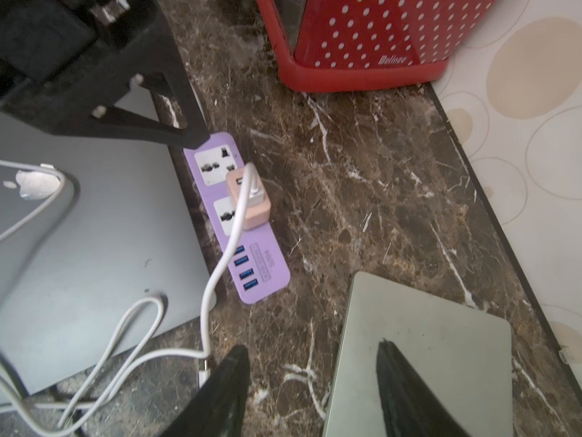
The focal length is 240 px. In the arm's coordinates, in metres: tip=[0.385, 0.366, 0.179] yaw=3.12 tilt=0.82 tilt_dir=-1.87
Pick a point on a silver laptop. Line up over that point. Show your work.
Silver laptop: pixel (111, 248)
Spot straight below the gripper: (266, 323)
Offset right in the picture ≈ -0.140 m
Offset up in the picture ≈ 0.059 m
Picture right, in the arm's axes = (cos(yaw), sin(yaw)) = (cos(3.12), sin(3.12)) = (-1.000, 0.022)
Picture up, in the arm's axes = (-sin(yaw), cos(yaw)) = (-0.022, -1.000)
Move = offset right × picture right + offset up × picture up = -0.140 × (-1.000, 0.022) + 0.059 × (-0.022, -1.000) = (0.139, -0.062) m
Target = tip + move = (0.385, 0.366) + (0.139, -0.062) = (0.524, 0.304) m
Length of the move = √(0.139² + (-0.062)²) = 0.152 m
Already lined up (within 0.02 m)? 0.152 ≥ 0.02, so no
